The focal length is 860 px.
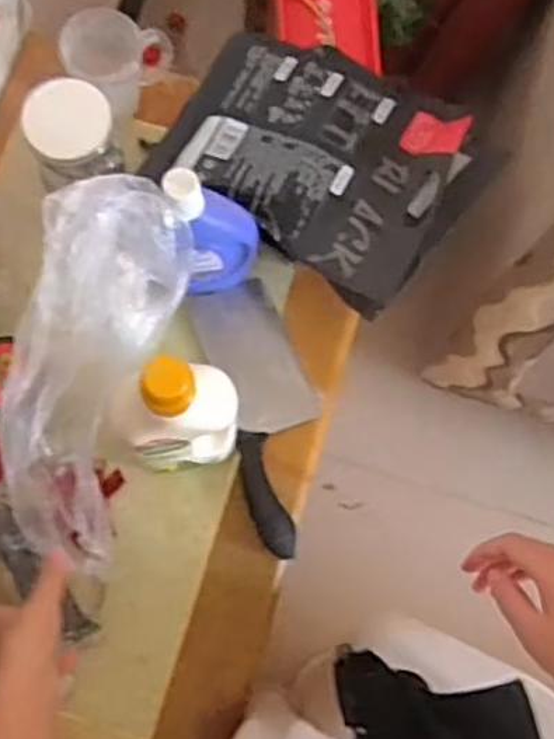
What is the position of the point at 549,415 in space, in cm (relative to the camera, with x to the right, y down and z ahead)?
(40.1, 6.8, 128.6)

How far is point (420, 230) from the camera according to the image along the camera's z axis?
841mm

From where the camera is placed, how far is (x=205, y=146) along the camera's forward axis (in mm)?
867

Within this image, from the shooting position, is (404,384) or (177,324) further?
(404,384)

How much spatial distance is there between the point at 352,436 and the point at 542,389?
29.1cm

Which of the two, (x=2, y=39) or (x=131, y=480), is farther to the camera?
(x=2, y=39)

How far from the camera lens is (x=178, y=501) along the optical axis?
0.83m

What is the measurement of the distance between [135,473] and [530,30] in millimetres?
877

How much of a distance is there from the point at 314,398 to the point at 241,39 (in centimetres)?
39.9

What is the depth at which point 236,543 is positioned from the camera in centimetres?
82.8

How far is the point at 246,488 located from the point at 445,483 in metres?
0.56

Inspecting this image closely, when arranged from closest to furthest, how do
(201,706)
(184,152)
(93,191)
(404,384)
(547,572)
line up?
(547,572)
(93,191)
(201,706)
(184,152)
(404,384)

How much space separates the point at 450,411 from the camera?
1.30 metres

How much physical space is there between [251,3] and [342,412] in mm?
670

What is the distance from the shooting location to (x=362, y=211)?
0.85m

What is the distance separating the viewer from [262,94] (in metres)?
0.89

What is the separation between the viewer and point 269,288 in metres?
0.90

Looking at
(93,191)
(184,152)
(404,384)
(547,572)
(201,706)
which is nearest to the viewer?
(547,572)

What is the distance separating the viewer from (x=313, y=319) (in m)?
0.89

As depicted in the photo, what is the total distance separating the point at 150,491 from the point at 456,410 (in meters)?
0.61

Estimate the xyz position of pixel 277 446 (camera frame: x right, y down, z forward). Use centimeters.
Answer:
(0.0, 7.6, 84.9)

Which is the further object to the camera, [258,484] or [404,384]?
[404,384]

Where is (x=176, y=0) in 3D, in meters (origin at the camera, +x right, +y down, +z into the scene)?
(-0.178, -0.650, 1.517)
